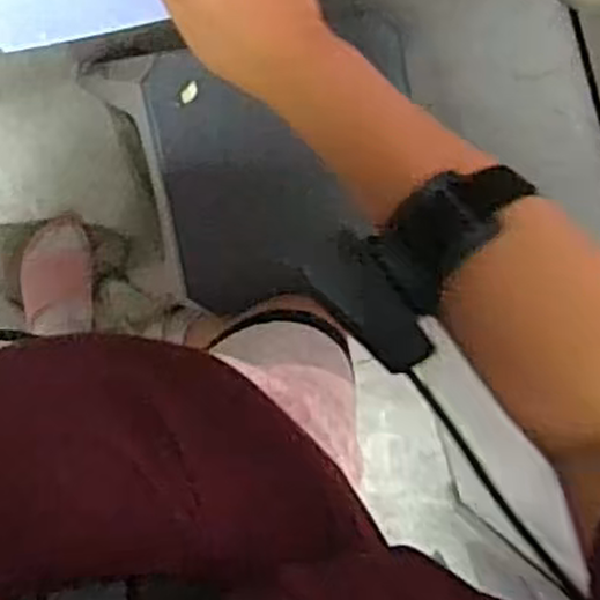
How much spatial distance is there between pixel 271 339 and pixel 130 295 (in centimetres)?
58.8

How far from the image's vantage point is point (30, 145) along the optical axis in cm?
125.9

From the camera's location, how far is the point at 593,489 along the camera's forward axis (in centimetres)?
39.8

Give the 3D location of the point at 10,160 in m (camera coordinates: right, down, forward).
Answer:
(-0.430, -0.207, 1.258)

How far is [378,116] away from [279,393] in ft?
0.962

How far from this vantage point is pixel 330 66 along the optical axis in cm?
41.9

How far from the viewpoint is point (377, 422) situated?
1530 mm

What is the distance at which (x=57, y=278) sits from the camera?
1.302m

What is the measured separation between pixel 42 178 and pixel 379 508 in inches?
30.07

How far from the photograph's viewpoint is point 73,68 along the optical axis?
124.2 cm

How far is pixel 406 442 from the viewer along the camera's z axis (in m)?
1.519

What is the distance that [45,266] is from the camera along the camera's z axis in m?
1.297

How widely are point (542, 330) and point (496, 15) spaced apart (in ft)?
1.823

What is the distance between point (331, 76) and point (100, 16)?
0.650ft

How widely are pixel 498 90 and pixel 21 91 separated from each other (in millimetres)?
706

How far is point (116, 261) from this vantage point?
4.332 feet

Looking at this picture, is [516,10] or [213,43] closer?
[213,43]

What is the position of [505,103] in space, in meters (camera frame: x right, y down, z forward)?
(0.198, -0.193, 0.877)

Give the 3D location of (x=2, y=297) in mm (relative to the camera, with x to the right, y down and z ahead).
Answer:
(-447, -2, 1291)
